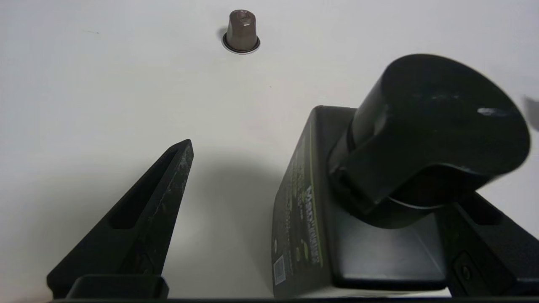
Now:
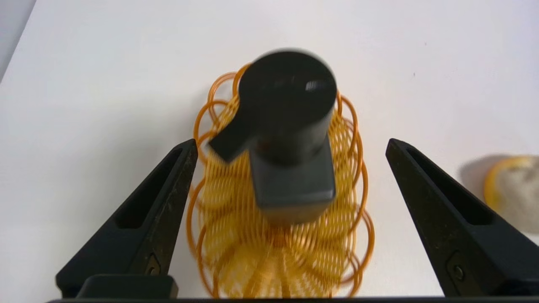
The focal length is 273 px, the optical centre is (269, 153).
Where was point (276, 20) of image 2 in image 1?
out of view
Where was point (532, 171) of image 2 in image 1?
out of view
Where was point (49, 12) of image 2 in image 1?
out of view
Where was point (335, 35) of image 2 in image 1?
out of view
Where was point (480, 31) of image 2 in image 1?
[82, 96]
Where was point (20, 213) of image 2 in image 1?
out of view
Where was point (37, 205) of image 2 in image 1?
out of view
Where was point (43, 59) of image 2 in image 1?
out of view
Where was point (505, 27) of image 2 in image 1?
[118, 87]
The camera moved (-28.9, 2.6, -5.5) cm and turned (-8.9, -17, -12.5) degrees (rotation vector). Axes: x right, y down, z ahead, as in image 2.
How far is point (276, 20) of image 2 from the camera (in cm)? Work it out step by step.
In image 1: out of view, so can't triangulate
Depth by eye ≈ 29.8 cm
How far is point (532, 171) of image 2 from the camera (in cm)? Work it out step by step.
In image 1: out of view, so can't triangulate
Depth by eye ≈ 19.1 cm
